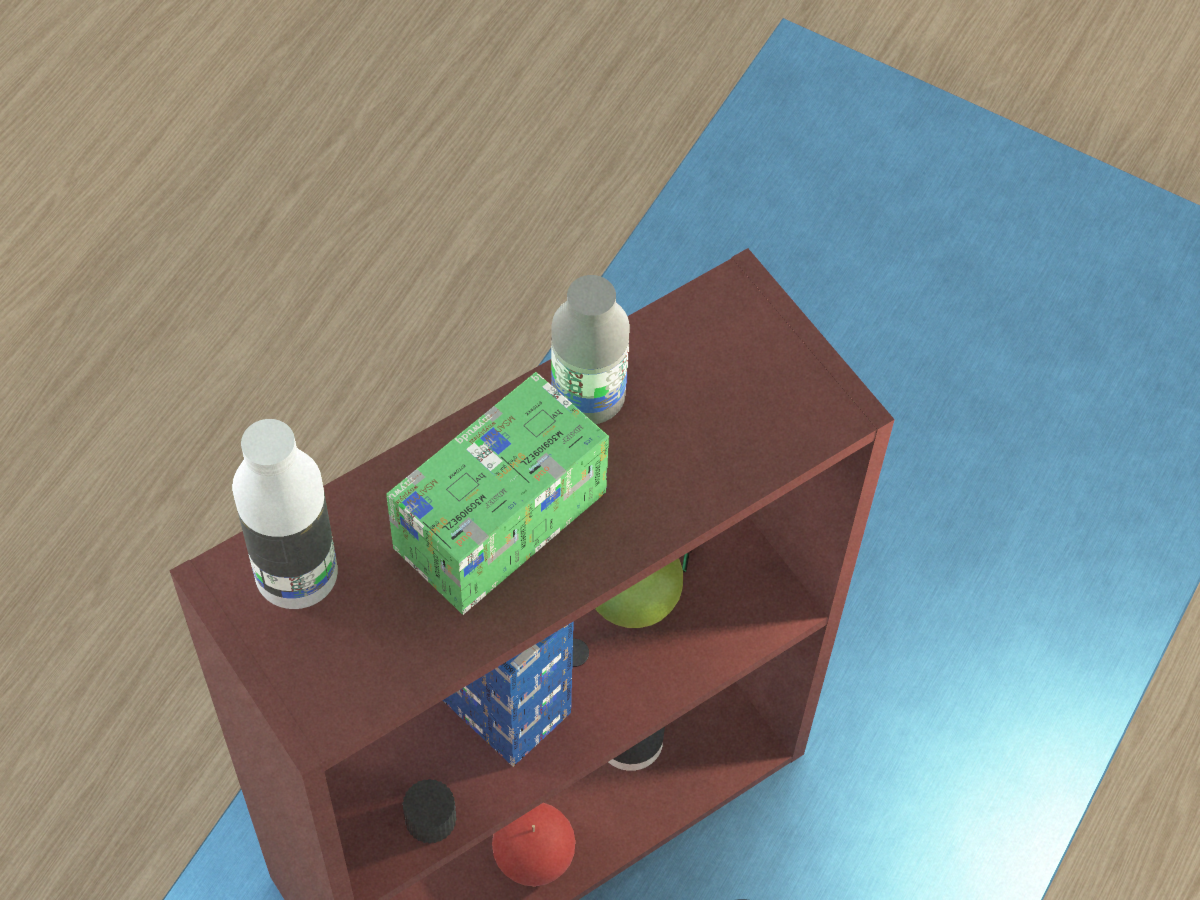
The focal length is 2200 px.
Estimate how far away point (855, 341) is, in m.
2.159
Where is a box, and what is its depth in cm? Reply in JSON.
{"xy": [498, 492], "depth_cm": 132.2}
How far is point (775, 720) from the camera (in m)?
1.917
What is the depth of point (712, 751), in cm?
192.6
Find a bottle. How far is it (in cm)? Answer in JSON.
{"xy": [284, 517], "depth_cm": 126.2}
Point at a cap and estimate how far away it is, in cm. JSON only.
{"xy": [429, 811], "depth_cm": 156.3}
